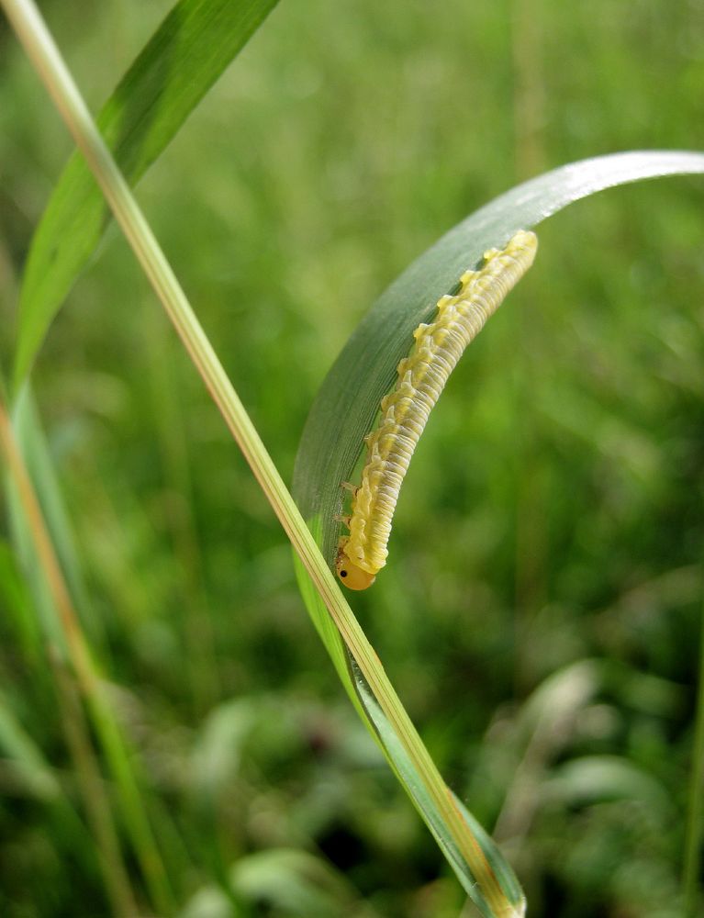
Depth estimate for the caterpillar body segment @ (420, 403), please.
That's 7.6 cm.
